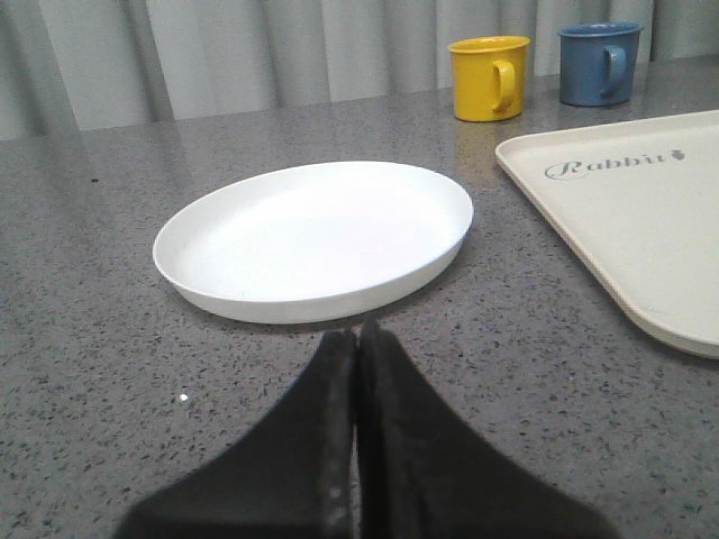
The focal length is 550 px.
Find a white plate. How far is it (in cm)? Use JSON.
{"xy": [328, 240], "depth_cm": 33.8}
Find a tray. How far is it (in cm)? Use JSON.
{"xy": [627, 190], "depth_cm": 34.7}
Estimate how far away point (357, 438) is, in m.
0.11
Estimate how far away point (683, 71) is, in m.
0.64
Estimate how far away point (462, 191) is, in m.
0.33
